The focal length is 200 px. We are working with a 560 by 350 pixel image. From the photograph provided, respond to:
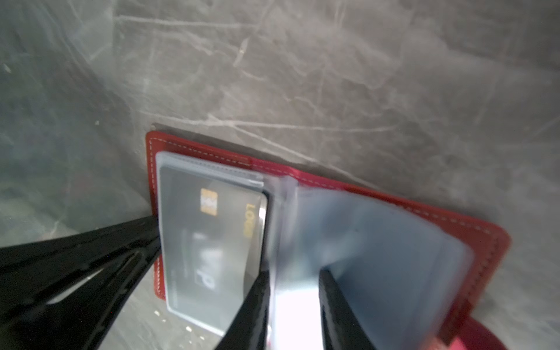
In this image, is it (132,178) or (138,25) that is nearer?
(138,25)

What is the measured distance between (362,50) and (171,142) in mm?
95

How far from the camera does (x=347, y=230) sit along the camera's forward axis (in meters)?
0.086

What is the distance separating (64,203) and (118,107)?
9.5cm

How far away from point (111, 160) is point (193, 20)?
0.297ft

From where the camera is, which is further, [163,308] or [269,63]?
[163,308]

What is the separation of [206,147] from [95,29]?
2.95 inches

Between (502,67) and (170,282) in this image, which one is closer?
(502,67)

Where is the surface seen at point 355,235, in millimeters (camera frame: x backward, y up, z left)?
(-85, -27, -27)

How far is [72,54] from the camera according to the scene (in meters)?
0.101

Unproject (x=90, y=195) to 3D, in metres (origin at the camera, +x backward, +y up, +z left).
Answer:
(-0.128, -0.016, 0.133)

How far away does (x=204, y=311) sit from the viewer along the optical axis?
0.385 ft

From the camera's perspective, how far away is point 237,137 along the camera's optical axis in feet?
0.292

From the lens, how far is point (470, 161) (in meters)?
0.069

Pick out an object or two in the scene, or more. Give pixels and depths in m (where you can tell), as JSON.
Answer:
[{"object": "dark card", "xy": [212, 236], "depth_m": 0.102}, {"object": "counter", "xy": [333, 76], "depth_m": 0.073}, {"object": "loose clear sleeve", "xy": [378, 242]}]

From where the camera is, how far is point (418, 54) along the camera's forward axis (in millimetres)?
65

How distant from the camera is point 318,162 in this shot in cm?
8.3

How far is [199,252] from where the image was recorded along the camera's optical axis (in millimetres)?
107
